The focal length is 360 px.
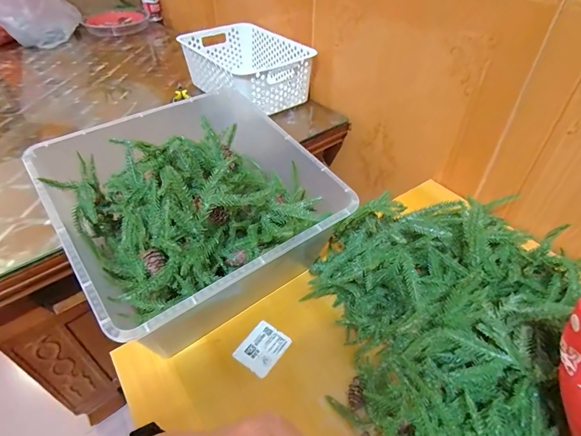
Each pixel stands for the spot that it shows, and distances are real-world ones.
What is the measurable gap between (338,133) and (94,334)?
0.653 m

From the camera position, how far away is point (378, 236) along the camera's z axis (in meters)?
0.409

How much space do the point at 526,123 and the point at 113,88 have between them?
100.7 centimetres

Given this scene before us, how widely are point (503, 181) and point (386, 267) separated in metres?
0.316

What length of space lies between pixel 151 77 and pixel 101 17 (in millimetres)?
728

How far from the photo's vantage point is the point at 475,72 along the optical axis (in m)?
0.541

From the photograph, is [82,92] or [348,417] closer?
[348,417]

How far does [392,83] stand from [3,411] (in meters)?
2.014

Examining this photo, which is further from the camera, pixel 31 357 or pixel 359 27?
pixel 359 27

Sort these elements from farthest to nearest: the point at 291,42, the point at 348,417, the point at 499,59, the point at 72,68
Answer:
1. the point at 72,68
2. the point at 291,42
3. the point at 499,59
4. the point at 348,417

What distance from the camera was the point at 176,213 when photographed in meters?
0.359

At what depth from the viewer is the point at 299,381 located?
0.499m

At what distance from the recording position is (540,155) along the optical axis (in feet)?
1.692

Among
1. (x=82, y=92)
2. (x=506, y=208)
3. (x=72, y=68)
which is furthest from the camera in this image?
(x=72, y=68)

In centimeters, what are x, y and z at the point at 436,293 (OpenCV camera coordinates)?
(17.0, 8.8, 41.3)

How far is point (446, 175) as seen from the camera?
2.129ft

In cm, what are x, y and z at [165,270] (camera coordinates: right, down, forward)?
(-13.0, 5.4, 36.8)

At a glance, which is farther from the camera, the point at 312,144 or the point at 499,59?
the point at 312,144

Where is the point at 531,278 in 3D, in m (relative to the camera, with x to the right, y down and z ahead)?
(0.276, 0.070, 0.407)

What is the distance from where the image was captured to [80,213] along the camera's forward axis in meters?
0.444

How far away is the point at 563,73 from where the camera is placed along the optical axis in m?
0.451

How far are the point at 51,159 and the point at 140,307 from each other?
0.246 metres

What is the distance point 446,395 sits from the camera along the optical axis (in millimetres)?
351
